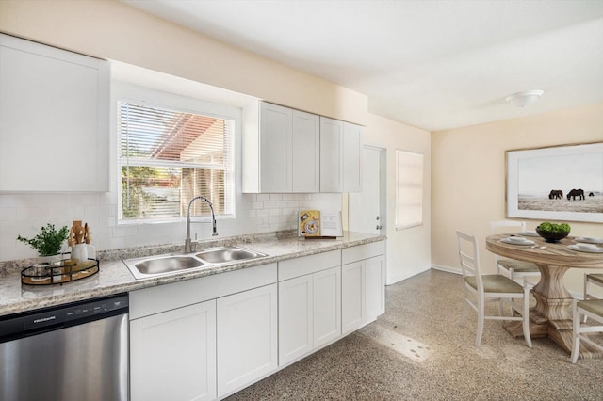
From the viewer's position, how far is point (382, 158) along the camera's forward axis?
440cm

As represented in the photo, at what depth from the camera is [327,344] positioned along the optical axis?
2.63m

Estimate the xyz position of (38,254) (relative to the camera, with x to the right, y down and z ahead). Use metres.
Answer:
(-1.60, 0.33, 1.76)

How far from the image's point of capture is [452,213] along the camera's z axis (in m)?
5.07

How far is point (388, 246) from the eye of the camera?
4.40 meters

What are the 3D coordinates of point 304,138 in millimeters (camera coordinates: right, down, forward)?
(32, -606, 2840)

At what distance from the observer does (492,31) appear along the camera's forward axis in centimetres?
207

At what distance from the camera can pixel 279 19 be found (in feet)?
6.46

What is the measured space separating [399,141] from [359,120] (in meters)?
1.57

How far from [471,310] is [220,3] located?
398 cm

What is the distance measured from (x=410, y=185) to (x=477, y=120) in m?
1.40

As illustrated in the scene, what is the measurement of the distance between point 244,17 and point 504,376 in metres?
3.28

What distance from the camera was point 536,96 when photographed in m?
3.18

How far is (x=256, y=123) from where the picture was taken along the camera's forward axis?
8.33ft

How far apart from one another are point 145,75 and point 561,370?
3.91 meters

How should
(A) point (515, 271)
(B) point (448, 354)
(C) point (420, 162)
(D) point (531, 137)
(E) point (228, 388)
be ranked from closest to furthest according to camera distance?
(E) point (228, 388), (B) point (448, 354), (A) point (515, 271), (D) point (531, 137), (C) point (420, 162)

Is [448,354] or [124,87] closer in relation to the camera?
[124,87]

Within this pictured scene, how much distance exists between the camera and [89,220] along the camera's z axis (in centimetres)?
198

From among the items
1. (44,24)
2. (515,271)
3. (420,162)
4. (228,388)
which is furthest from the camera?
(420,162)

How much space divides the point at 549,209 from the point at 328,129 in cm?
348

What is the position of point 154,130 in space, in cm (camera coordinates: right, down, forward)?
(-118, -56, 232)

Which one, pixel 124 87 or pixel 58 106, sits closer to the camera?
pixel 58 106

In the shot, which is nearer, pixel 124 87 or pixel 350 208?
pixel 124 87
